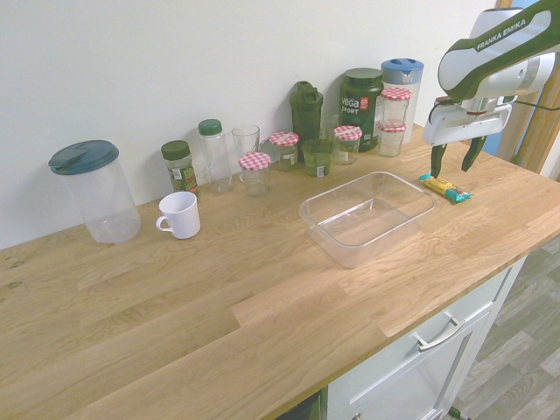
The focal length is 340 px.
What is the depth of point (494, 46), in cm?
49.1
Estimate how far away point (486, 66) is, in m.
0.510
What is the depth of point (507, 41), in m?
0.472
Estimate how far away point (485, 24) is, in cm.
61.1
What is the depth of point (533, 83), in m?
0.566
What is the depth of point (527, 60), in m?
0.545
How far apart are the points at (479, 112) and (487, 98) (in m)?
0.038
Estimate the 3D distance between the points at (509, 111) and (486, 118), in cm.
5.1
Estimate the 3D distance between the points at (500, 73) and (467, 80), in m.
0.053
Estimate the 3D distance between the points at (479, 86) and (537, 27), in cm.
13.1
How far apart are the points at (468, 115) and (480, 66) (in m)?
0.219
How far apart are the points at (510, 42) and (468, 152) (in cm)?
38.0
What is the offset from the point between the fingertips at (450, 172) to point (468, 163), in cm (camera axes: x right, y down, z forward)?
3.9, -2.2, -1.0
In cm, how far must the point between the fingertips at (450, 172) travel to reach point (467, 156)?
5.4
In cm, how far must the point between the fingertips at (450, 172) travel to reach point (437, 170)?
5.6
